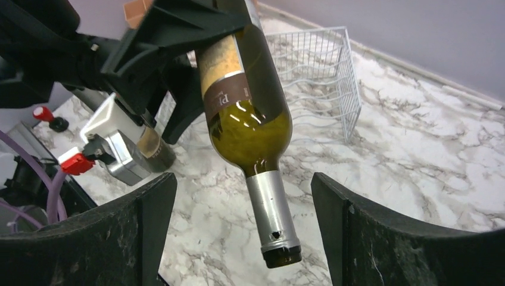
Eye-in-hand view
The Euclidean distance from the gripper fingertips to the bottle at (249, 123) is 61 mm.
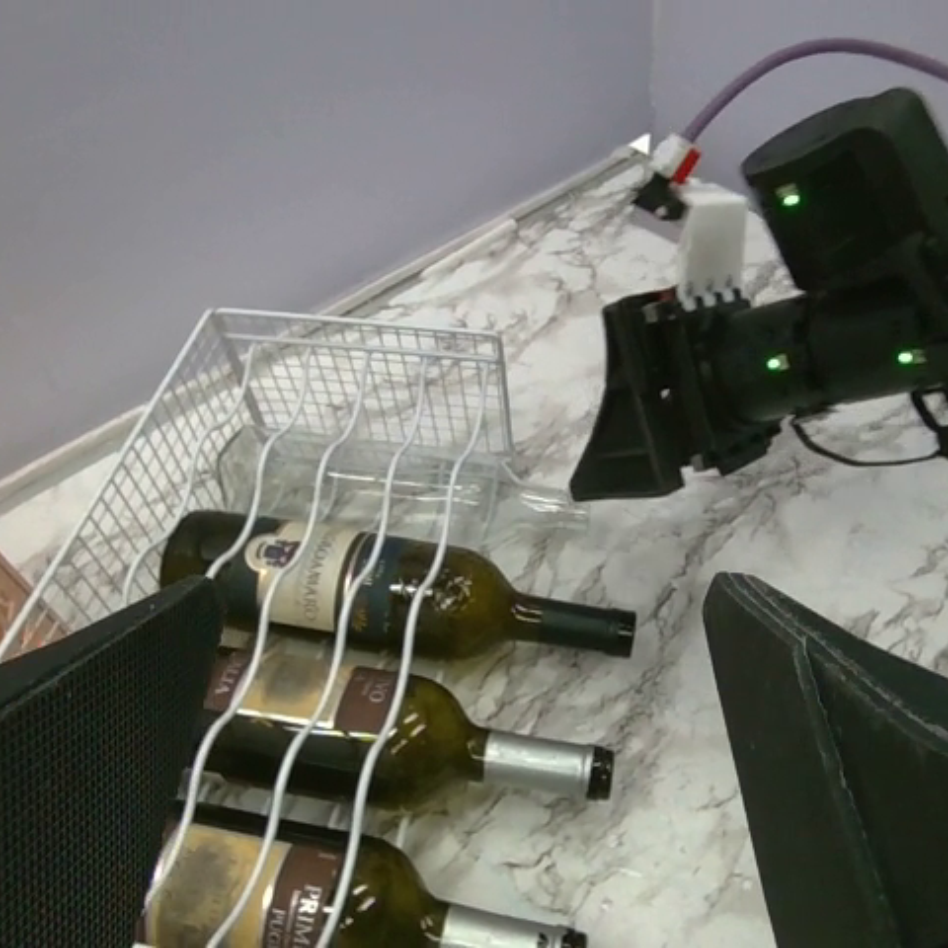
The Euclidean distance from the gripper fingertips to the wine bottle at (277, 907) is 315 mm.
